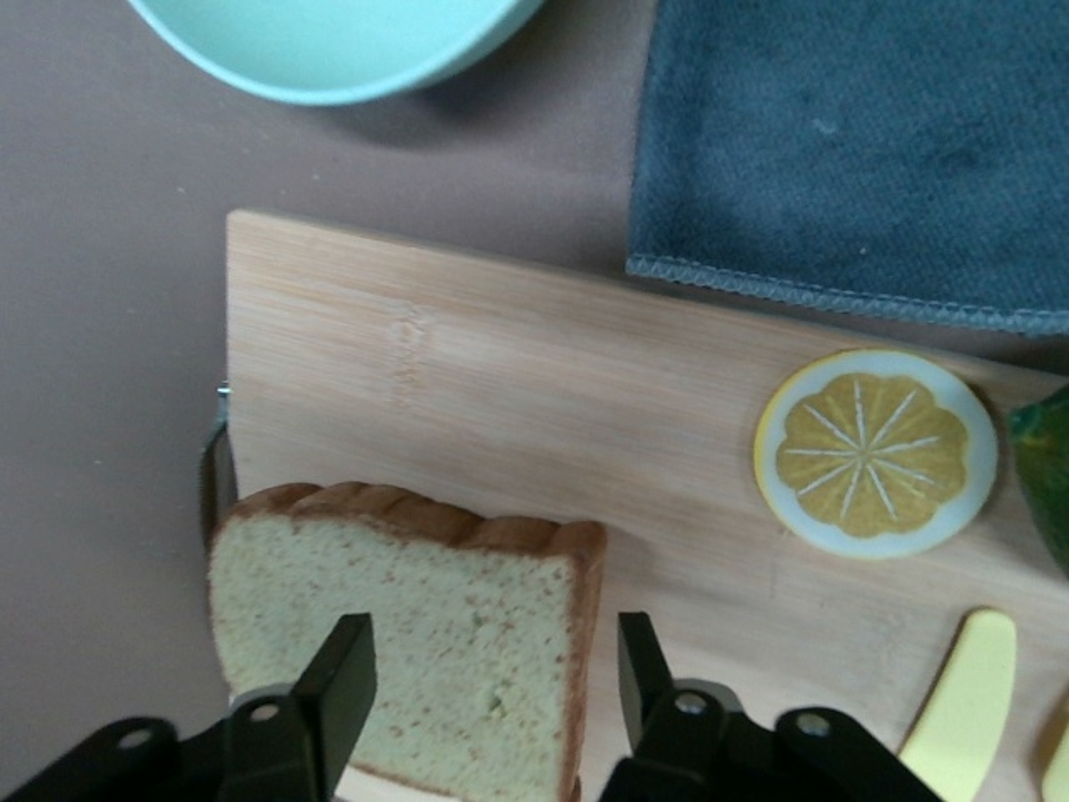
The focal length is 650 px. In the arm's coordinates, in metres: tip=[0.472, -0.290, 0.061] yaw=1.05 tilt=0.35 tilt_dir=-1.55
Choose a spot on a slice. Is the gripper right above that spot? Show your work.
Slice: pixel (480, 605)
Spot straight below the gripper: (533, 571)
Gap right in the picture ~ -0.018 m
Gap up in the picture ~ -0.015 m
Picture right, in the arm's axes = (cos(yaw), sin(yaw)) = (cos(1.05), sin(1.05)) = (0.498, 0.867)
Picture up, in the arm's axes = (-sin(yaw), cos(yaw)) = (-0.867, 0.498)
Move = gap right * picture right + gap up * picture up = -0.018 * (0.498, 0.867) + (-0.015) * (-0.867, 0.498) = (0.004, -0.023) m
Goal = tip + move = (0.472, -0.290) + (0.004, -0.023) = (0.476, -0.313) m
Length of the move = sqrt(0.004**2 + (-0.023)**2) = 0.023 m
Lined up (within 0.02 m)? 0.023 >= 0.02, so no
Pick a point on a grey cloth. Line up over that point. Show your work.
Grey cloth: pixel (847, 157)
Spot straight below the gripper: (533, 571)
Gap right in the picture ~ 0.077 m
Gap up in the picture ~ 0.115 m
Picture right, in the arm's axes = (cos(yaw), sin(yaw)) = (cos(1.05), sin(1.05)) = (0.498, 0.867)
Picture up, in the arm's axes = (-sin(yaw), cos(yaw)) = (-0.867, 0.498)
Move = gap right * picture right + gap up * picture up = 0.077 * (0.498, 0.867) + 0.115 * (-0.867, 0.498) = (-0.061, 0.124) m
Goal = tip + move = (0.472, -0.290) + (-0.061, 0.124) = (0.411, -0.166) m
Length of the move = sqrt((-0.061)**2 + 0.124**2) = 0.138 m
Lined up before the move (within 0.02 m)? 0.138 >= 0.02, so no
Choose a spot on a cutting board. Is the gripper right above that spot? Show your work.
Cutting board: pixel (495, 385)
Spot straight below the gripper: (533, 571)
Gap right in the picture ~ -0.016 m
Gap up in the picture ~ 0.053 m
Picture right, in the arm's axes = (cos(yaw), sin(yaw)) = (cos(1.05), sin(1.05)) = (0.498, 0.867)
Picture up, in the arm's axes = (-sin(yaw), cos(yaw)) = (-0.867, 0.498)
Move = gap right * picture right + gap up * picture up = -0.016 * (0.498, 0.867) + 0.053 * (-0.867, 0.498) = (-0.054, 0.013) m
Goal = tip + move = (0.472, -0.290) + (-0.054, 0.013) = (0.418, -0.277) m
Length of the move = sqrt((-0.054)**2 + 0.013**2) = 0.056 m
Lined up (within 0.02 m)? 0.056 >= 0.02, so no
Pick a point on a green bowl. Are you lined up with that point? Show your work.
Green bowl: pixel (291, 50)
Spot straight below the gripper: (533, 571)
Gap right in the picture ~ -0.059 m
Gap up in the picture ~ 0.144 m
Picture right, in the arm's axes = (cos(yaw), sin(yaw)) = (cos(1.05), sin(1.05)) = (0.498, 0.867)
Picture up, in the arm's axes = (-sin(yaw), cos(yaw)) = (-0.867, 0.498)
Move = gap right * picture right + gap up * picture up = -0.059 * (0.498, 0.867) + 0.144 * (-0.867, 0.498) = (-0.154, 0.021) m
Goal = tip + move = (0.472, -0.290) + (-0.154, 0.021) = (0.318, -0.269) m
Length of the move = sqrt((-0.154)**2 + 0.021**2) = 0.155 m
Lined up (within 0.02 m)? 0.155 >= 0.02, so no
